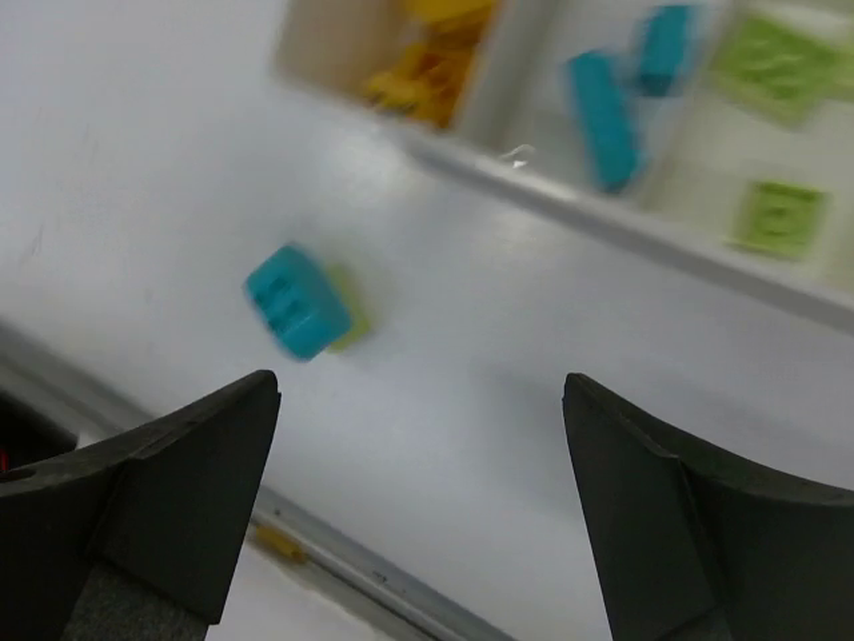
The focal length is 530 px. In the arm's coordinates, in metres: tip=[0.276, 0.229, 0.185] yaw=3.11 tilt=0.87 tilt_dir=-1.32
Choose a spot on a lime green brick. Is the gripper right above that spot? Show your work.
Lime green brick: at (778, 70)
Spot straight below the gripper: (521, 337)
Gap right in the picture ~ 0.122 m
Gap up in the picture ~ 0.129 m
Picture right, in the arm's axes = (cos(yaw), sin(yaw)) = (cos(3.11), sin(3.11)) = (-1.000, 0.032)
Picture up, in the arm's axes = (-sin(yaw), cos(yaw)) = (-0.032, -1.000)
Move = gap right * picture right + gap up * picture up = 0.122 * (-1.000, 0.032) + 0.129 * (-0.032, -1.000) = (-0.126, -0.125) m
Target = tip + move = (0.276, 0.229) + (-0.126, -0.125) = (0.150, 0.104) m
Length of the move = sqrt((-0.126)**2 + (-0.125)**2) = 0.177 m
Lined up (within 0.02 m)? 0.177 >= 0.02, so no
